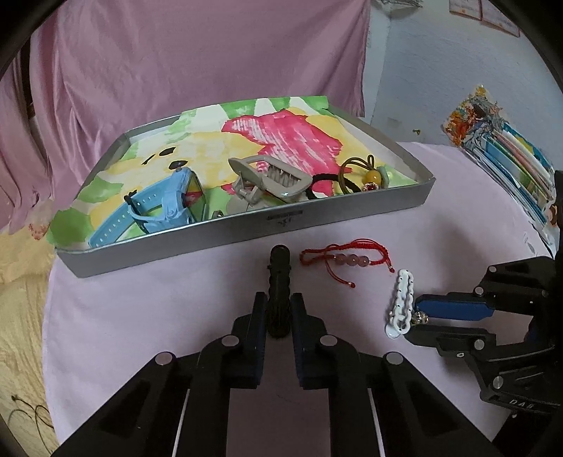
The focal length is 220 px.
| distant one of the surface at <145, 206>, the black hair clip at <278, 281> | The surface at <145, 206> |
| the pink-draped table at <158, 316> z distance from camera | 11.6 cm |
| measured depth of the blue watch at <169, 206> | 12.0 cm |
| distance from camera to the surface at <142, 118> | 59.7 cm |
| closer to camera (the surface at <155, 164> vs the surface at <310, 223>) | The surface at <310, 223> |
